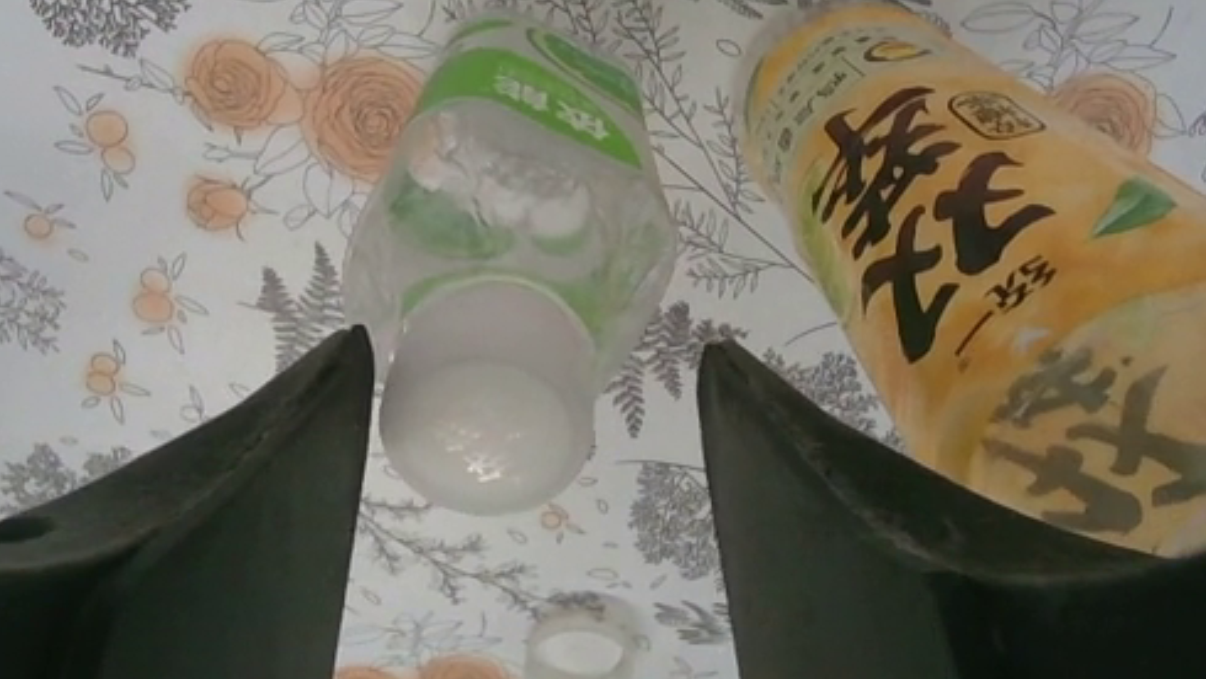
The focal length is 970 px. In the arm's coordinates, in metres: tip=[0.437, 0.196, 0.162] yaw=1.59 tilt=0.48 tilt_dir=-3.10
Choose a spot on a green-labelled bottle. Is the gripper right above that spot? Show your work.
Green-labelled bottle: at (505, 210)
Going straight down, the gripper lands at: (534, 354)
Offset right in the image ≈ -0.005 m
Offset up in the image ≈ 0.017 m
Image right, in the arm's axes = (cos(yaw), sin(yaw)) = (cos(1.59), sin(1.59)) = (-0.019, 1.000)
Image up, in the arm's axes = (-sin(yaw), cos(yaw)) = (-1.000, -0.019)
Move = offset right * image right + offset up * image up = -0.005 * (-0.019, 1.000) + 0.017 * (-1.000, -0.019) = (-0.017, -0.005) m
Goal = tip + move = (0.437, 0.196) + (-0.017, -0.005) = (0.420, 0.191) m
Distance to move = sqrt((-0.017)^2 + (-0.005)^2) = 0.018 m
Lined up (within 0.02 m)? 0.018 < 0.02, so yes
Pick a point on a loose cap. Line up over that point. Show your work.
Loose cap: at (584, 648)
Going straight down, the gripper lands at: (534, 354)
Offset right in the image ≈ 0.017 m
Offset up in the image ≈ -0.217 m
Image right, in the arm's axes = (cos(yaw), sin(yaw)) = (cos(1.59), sin(1.59)) = (-0.019, 1.000)
Image up, in the arm's axes = (-sin(yaw), cos(yaw)) = (-1.000, -0.019)
Move = offset right * image right + offset up * image up = 0.017 * (-0.019, 1.000) + (-0.217) * (-1.000, -0.019) = (0.217, 0.021) m
Goal = tip + move = (0.437, 0.196) + (0.217, 0.021) = (0.654, 0.217) m
Distance to move = sqrt(0.217^2 + 0.021^2) = 0.218 m
Lined up before the move (within 0.02 m)? 0.218 >= 0.02, so no
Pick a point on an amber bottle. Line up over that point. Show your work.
Amber bottle: at (985, 284)
Going straight down, the gripper lands at: (534, 354)
Offset right in the image ≈ 0.065 m
Offset up in the image ≈ 0.016 m
Image right, in the arm's axes = (cos(yaw), sin(yaw)) = (cos(1.59), sin(1.59)) = (-0.019, 1.000)
Image up, in the arm's axes = (-sin(yaw), cos(yaw)) = (-1.000, -0.019)
Move = offset right * image right + offset up * image up = 0.065 * (-0.019, 1.000) + 0.016 * (-1.000, -0.019) = (-0.017, 0.065) m
Goal = tip + move = (0.437, 0.196) + (-0.017, 0.065) = (0.420, 0.261) m
Distance to move = sqrt((-0.017)^2 + 0.065^2) = 0.067 m
Lined up before the move (within 0.02 m)? 0.067 >= 0.02, so no
